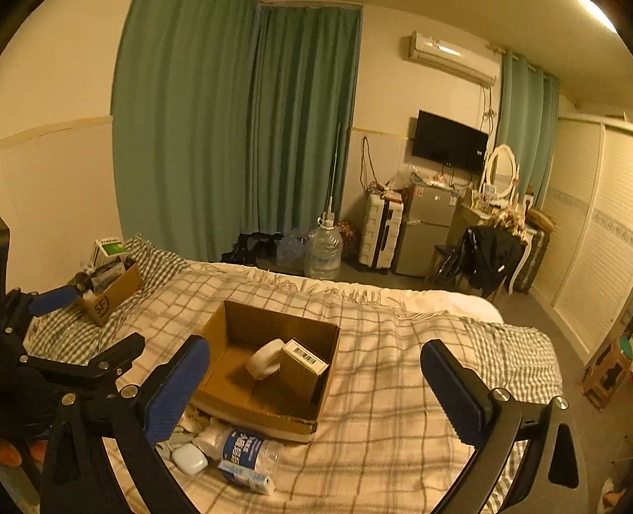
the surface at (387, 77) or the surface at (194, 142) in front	The surface at (194, 142).
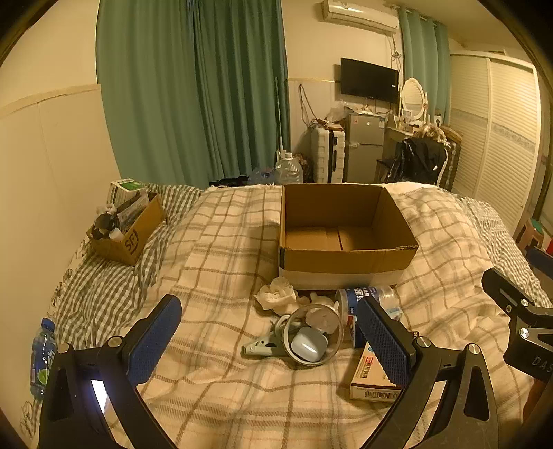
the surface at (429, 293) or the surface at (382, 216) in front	The surface at (429, 293).
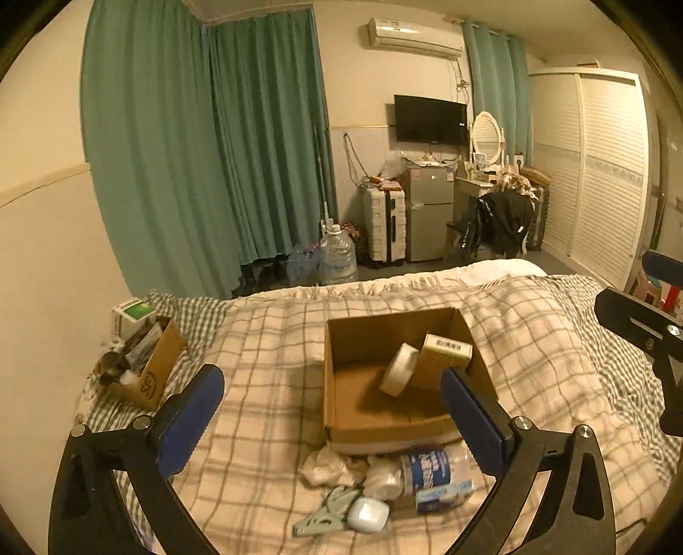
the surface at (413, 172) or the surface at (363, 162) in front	The surface at (413, 172).
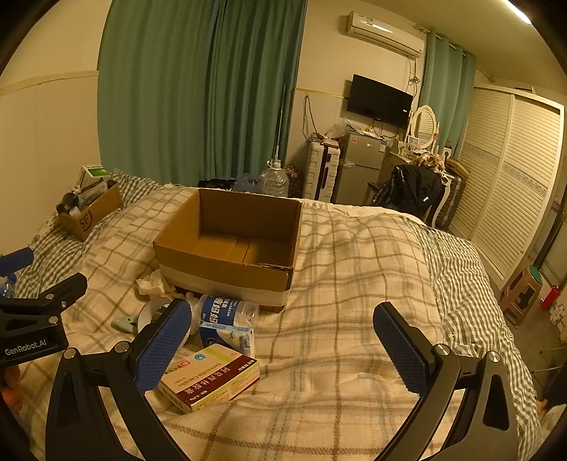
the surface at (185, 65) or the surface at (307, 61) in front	The surface at (185, 65).
